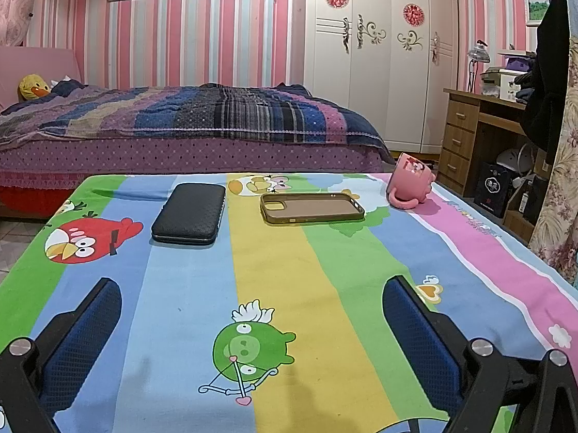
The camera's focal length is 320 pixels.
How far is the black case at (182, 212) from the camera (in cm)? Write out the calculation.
True size ~ 8.2 cm
Edges: (160, 210), (221, 216)
Size in the image = sqrt((221 - 160)**2 + (216 - 210)**2) = 61 px
Depth = focal length * true size / size in the image = 320 * 8.2 / 61 = 43.0 cm
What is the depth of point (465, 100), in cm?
186.0
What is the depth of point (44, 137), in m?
1.152
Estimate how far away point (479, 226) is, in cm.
41.8
